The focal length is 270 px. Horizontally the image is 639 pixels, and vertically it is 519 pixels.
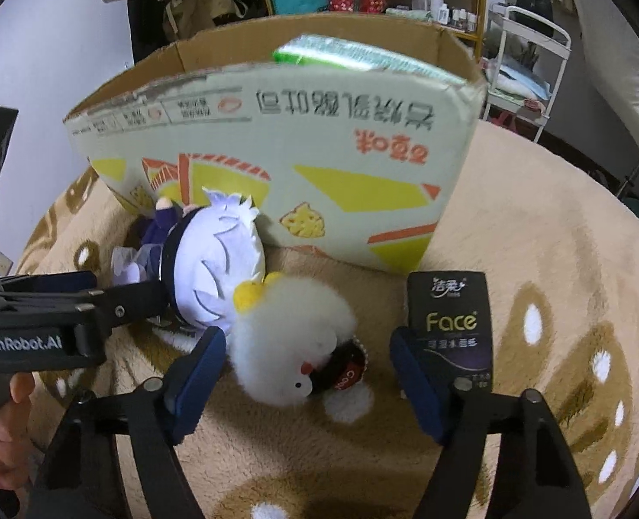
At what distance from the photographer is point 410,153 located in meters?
0.079

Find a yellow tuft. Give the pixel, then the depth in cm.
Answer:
(248, 297), 10.9 cm

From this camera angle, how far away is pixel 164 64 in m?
0.170

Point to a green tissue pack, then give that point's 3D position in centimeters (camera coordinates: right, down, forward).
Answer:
(353, 55), at (1.3, -7.5, 7.7)

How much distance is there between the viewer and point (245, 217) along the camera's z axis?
0.125m

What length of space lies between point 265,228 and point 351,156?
0.074 metres

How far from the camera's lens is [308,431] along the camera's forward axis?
0.117m

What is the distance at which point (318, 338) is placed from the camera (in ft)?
0.334

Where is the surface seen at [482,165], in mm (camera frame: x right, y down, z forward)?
(149, -85, 199)

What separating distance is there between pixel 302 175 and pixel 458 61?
0.093m

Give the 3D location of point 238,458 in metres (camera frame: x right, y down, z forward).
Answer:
(-0.043, 0.110, 0.112)

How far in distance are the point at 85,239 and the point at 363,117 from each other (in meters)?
0.278

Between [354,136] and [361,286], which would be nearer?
[354,136]

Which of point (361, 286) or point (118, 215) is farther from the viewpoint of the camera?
point (118, 215)

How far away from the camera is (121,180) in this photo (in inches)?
5.81

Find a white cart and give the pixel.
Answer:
[526, 51]

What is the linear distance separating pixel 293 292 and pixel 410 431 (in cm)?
9.5

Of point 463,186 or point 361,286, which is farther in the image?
point 463,186

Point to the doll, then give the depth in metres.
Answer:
[214,267], 0.114 metres

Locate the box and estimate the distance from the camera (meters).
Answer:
(309, 146), 0.089 meters

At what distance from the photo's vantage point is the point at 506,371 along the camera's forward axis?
118 mm

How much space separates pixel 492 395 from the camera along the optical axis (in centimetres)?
6.3
